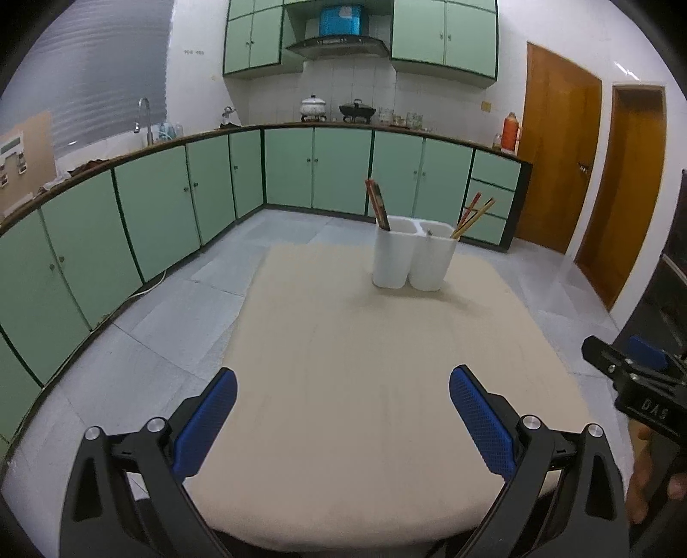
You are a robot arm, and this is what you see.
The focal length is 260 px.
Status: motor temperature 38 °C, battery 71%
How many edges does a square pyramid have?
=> Eight edges
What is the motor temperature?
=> The motor temperature is 38 °C.
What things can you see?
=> I can see a beige table, a white utensil holder, green cabinets, a range hood, a faucet, an orange flask and wooden doors.
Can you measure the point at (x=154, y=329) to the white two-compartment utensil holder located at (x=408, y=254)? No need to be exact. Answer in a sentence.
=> The segment joining the point at (x=154, y=329) and the white two-compartment utensil holder located at (x=408, y=254) has a length of 1.2 m.
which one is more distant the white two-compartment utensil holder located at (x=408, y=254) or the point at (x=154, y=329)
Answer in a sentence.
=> Of the two, the white two-compartment utensil holder located at (x=408, y=254) and the point at (x=154, y=329), the farther is the point at (x=154, y=329).
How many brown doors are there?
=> There are two brown doors.
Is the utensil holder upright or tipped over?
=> The utensil holder is standing upright.
